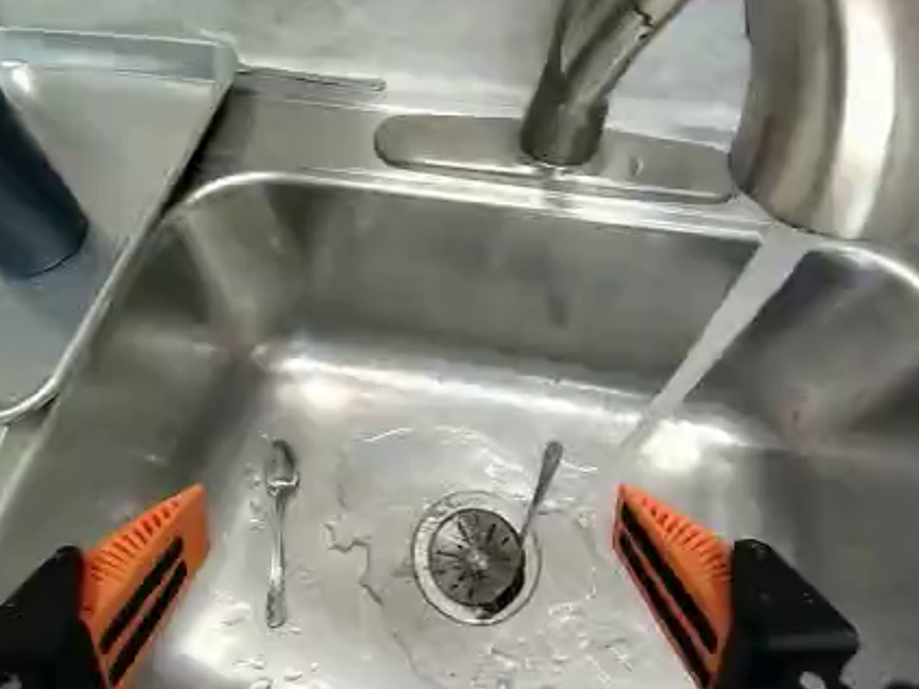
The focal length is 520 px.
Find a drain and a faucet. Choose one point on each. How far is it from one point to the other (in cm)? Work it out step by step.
Drain: at (476, 566), depth ~ 45.7 cm
Faucet: at (844, 142), depth ~ 12.5 cm
Gap in the image plane ~ 22.8 cm
Depth gap = 45.7 - 12.5 = 33.2 cm
Straight-line distance = sqrt(gap in the image plane**2 + depth gap**2) = sqrt(22.8**2 + 33.2**2) = 40.3 cm
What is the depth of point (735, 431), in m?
0.47
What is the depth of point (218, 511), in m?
0.46
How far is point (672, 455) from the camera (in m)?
0.48
